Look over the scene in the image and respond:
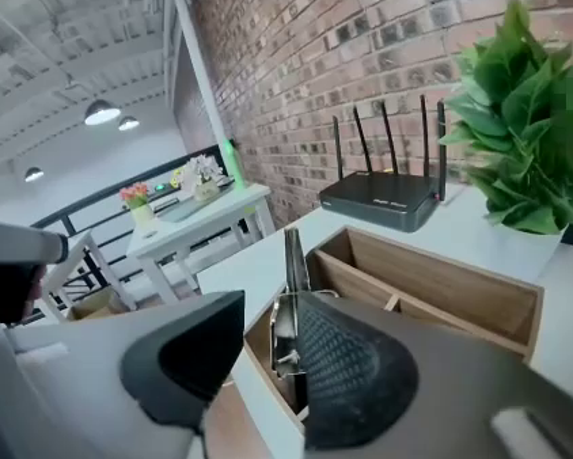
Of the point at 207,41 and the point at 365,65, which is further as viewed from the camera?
the point at 207,41

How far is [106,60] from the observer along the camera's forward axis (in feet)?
5.311

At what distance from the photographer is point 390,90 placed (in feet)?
1.420

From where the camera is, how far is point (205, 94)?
3.849 feet

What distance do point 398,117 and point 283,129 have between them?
1.992 ft

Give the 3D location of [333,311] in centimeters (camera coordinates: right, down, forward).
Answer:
(2.0, 3.6, 8.7)

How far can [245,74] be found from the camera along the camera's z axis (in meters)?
0.940

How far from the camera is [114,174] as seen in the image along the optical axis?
3314 millimetres

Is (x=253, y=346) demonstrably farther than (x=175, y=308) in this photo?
Yes

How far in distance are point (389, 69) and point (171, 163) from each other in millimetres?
1567

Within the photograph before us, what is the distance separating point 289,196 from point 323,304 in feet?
3.787

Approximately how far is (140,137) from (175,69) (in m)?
1.854

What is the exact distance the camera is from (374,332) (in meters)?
0.069

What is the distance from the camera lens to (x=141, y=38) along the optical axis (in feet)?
5.623

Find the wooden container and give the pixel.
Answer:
(439, 284)

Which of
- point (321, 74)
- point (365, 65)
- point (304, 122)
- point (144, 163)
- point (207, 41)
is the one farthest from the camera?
point (144, 163)

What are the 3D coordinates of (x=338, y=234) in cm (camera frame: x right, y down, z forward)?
(5.8, 0.6, 22.6)

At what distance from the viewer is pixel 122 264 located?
1.621 metres
